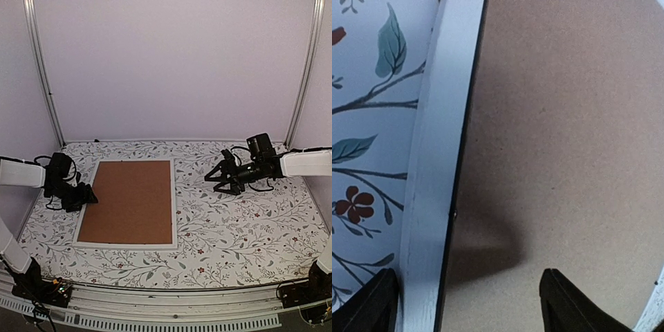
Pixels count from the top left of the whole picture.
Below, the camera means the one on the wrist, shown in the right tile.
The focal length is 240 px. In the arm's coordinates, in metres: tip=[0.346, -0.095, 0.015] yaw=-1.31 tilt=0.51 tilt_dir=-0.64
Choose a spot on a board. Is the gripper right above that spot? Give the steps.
Board: at (574, 138)
Going straight down, the gripper lands at: (461, 272)
Error right in the image ≈ 0.066 m
Error up in the image ≈ 0.061 m
Image right, in the arm's axes = (cos(yaw), sin(yaw)) = (cos(-1.31), sin(-1.31)) = (0.258, -0.966)
Image up, in the arm's axes = (-sin(yaw), cos(yaw)) = (0.966, 0.258)
Move = error right × image right + error up × image up = 0.066 × (0.258, -0.966) + 0.061 × (0.966, 0.258) = (0.076, -0.048) m
Target = tip + move = (0.346, -0.095) + (0.076, -0.048) = (0.422, -0.143) m
Distance to move = √(0.076² + (-0.048)²) = 0.090 m
Lined up (within 0.02 m)? 0.090 ≥ 0.02, so no
